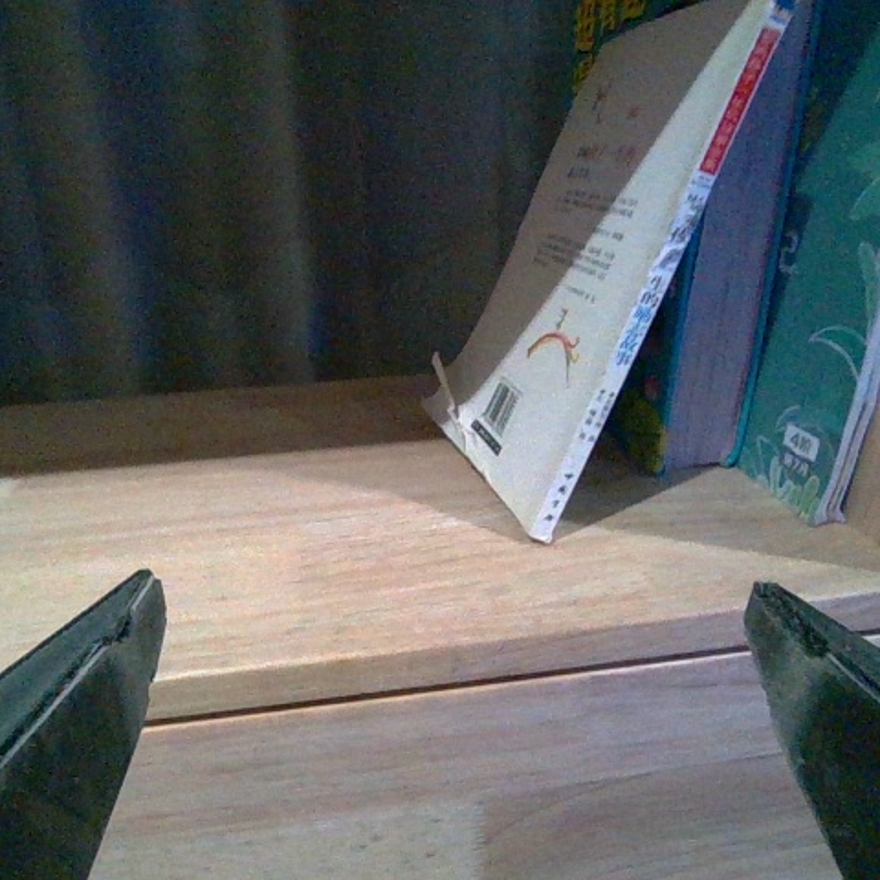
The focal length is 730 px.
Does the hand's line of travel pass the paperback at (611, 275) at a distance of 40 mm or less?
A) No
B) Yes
A
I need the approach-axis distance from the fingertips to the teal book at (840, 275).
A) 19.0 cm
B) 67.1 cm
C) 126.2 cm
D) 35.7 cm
A
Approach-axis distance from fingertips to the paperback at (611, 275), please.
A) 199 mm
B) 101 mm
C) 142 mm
A
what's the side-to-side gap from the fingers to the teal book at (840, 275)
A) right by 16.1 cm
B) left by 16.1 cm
A
